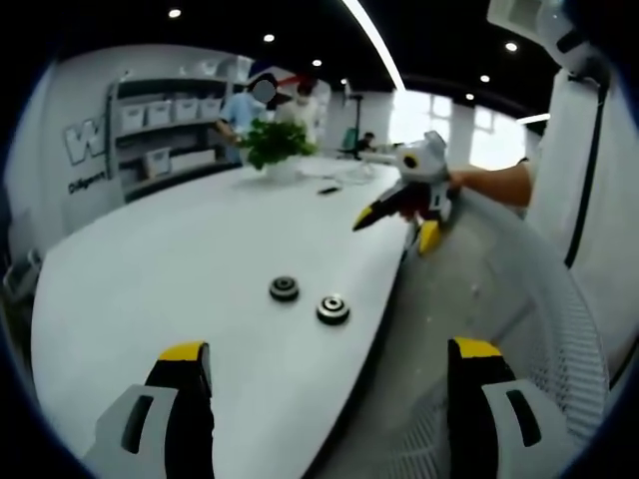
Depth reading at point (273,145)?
82.2 centimetres
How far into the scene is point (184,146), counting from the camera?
208.9 centimetres
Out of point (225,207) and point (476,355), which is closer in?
point (476,355)
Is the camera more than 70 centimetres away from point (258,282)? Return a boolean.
false
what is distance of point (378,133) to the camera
456.6 centimetres
